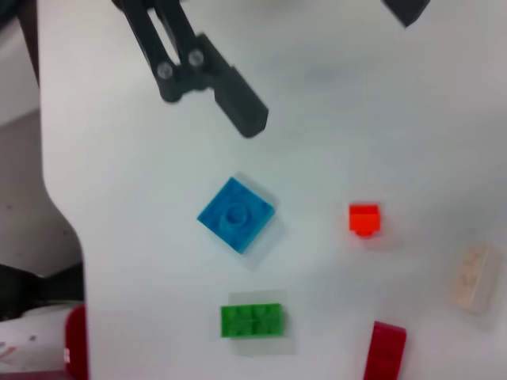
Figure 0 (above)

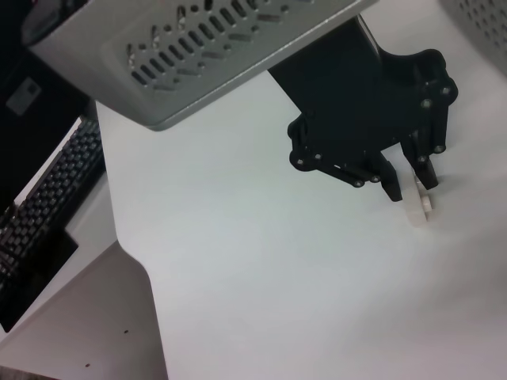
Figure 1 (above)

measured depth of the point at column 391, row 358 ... 257 millimetres
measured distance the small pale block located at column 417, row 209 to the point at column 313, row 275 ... 75 millimetres
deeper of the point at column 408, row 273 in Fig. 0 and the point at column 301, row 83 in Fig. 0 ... the point at column 301, row 83 in Fig. 0
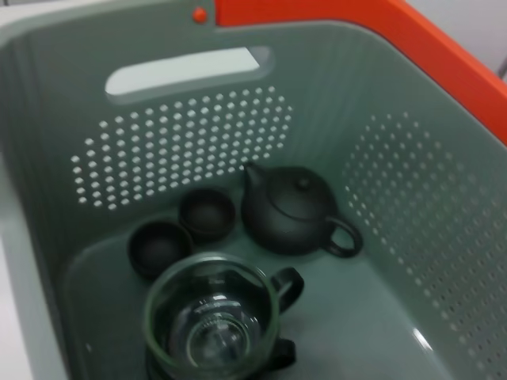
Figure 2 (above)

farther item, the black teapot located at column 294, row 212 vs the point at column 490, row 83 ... the black teapot located at column 294, row 212
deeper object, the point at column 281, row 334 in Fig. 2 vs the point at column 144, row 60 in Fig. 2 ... the point at column 281, row 334 in Fig. 2
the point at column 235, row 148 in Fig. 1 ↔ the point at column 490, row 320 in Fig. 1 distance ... 223 millimetres
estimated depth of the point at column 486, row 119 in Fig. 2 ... 280 millimetres
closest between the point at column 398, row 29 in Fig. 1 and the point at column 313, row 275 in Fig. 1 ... the point at column 313, row 275 in Fig. 1
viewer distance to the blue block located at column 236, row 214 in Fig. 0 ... 265 millimetres
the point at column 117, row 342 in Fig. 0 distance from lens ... 263 millimetres
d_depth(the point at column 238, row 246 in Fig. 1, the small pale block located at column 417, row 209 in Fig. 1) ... 58 millimetres
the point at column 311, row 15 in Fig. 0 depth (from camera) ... 308 millimetres
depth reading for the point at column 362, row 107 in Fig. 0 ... 281 millimetres
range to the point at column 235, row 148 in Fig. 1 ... 390 millimetres
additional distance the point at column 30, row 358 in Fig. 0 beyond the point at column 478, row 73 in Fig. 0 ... 507 millimetres
